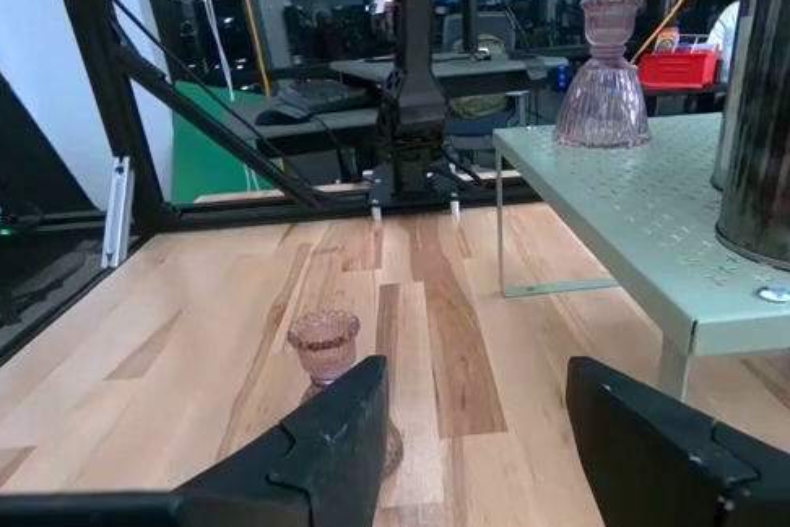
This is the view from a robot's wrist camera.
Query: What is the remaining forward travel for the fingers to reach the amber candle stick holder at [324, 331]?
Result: 16.0 cm or so.
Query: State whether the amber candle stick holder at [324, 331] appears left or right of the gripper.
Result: Should be left.
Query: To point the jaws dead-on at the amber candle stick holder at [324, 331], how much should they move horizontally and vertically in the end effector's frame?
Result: The gripper should go 7.1 cm left and 6.4 cm down.
